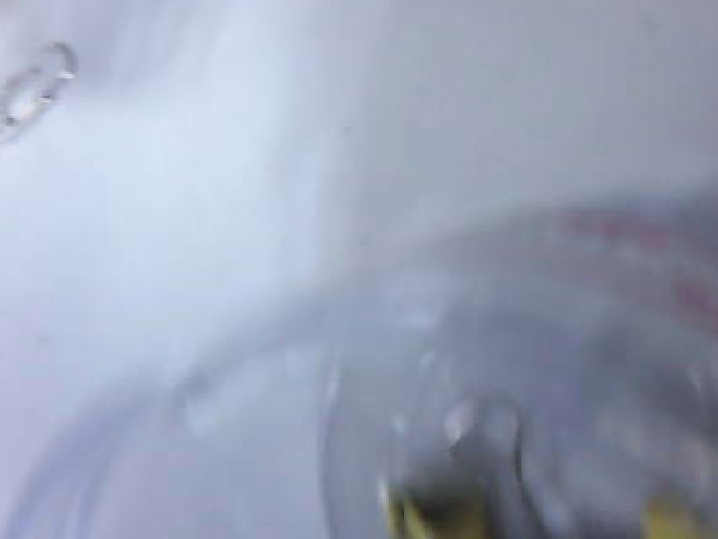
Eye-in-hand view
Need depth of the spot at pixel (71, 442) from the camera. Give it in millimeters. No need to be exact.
Roughly 189 mm
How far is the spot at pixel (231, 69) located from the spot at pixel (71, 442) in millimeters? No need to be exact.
Roughly 91 mm
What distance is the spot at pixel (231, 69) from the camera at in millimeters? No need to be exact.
Roughly 149 mm
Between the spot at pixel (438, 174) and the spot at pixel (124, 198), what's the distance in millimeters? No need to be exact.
Roughly 67 mm
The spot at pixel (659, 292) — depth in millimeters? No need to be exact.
Roughly 119 mm
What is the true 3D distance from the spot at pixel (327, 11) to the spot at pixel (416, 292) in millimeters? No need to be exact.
Roughly 48 mm
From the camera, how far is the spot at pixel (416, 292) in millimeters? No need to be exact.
Roughly 140 mm
